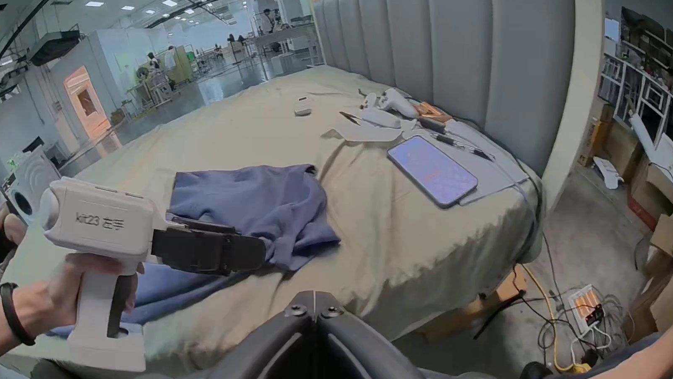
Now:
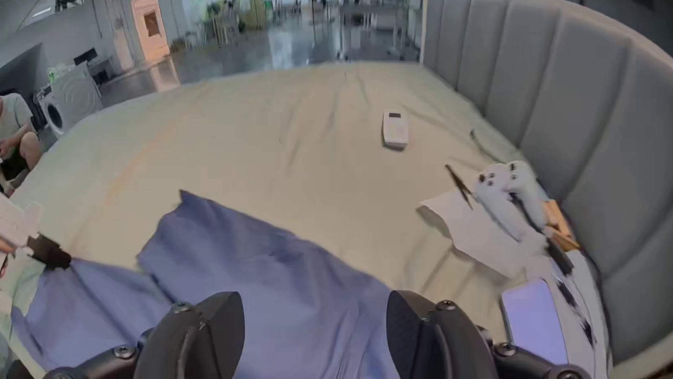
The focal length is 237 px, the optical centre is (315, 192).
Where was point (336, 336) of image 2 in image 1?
[279, 191]
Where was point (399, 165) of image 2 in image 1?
[307, 122]
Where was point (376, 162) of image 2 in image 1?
[292, 124]
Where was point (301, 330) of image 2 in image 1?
[257, 193]
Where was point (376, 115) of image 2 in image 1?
[289, 102]
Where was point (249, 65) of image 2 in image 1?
[187, 112]
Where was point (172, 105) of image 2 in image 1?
[140, 146]
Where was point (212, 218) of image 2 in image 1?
[194, 179]
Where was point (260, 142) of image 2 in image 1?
[215, 140]
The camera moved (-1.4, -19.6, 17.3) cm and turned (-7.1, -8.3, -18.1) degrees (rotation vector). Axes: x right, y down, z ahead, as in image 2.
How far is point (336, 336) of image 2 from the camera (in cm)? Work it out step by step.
Same point in image 1: (279, 191)
Lens distortion: too large to triangulate
Estimated depth: about 20.3 cm
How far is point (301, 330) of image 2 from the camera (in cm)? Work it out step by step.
Same point in image 1: (257, 193)
Lens distortion: too large to triangulate
Estimated depth: about 20.3 cm
